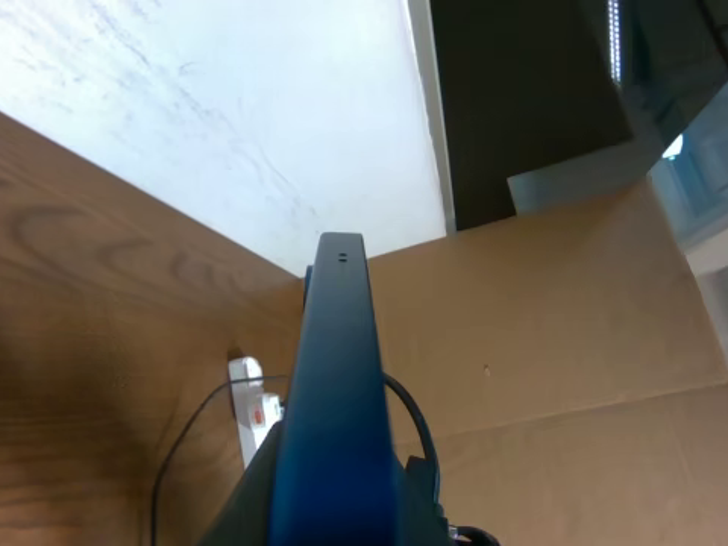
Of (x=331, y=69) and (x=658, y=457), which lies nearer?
(x=331, y=69)

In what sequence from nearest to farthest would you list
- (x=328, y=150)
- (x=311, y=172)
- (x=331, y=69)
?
(x=331, y=69), (x=328, y=150), (x=311, y=172)

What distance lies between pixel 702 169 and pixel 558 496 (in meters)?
2.69

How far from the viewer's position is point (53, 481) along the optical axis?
14.32 inches

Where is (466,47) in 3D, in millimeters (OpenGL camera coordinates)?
(111, 247, -548)

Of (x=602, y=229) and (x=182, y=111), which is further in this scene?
(x=602, y=229)

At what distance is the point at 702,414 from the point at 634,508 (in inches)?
8.01

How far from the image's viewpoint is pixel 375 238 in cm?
101.1

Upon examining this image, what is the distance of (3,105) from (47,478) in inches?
12.29

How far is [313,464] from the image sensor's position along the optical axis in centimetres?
7.2

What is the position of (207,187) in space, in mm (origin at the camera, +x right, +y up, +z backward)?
(-205, 112, -629)

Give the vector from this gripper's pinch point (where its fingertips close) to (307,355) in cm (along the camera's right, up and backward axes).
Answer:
(-0.3, 1.7, -0.2)

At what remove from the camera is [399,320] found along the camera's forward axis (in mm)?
1076

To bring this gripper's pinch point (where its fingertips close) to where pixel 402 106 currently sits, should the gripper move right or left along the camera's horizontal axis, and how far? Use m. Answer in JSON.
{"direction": "right", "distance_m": 0.051}

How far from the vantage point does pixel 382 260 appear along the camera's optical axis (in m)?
1.12

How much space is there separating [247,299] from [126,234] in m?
0.32

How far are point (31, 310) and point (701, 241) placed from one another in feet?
8.99

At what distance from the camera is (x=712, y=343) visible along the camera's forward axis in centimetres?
91.8

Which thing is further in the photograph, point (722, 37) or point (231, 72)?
point (722, 37)

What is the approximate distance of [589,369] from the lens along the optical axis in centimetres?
96.0

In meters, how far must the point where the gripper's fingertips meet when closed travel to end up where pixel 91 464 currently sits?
0.41

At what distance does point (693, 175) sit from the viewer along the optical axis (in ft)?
9.61

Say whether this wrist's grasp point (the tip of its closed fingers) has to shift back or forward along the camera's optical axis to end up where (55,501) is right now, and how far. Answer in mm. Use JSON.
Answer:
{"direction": "forward", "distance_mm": 266}

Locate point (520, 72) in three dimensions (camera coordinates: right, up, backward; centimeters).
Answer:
(19.1, 24.7, -61.8)

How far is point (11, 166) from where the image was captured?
40.1 centimetres

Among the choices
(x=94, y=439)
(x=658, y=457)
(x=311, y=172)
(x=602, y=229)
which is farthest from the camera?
(x=602, y=229)

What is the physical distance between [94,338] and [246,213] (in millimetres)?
339
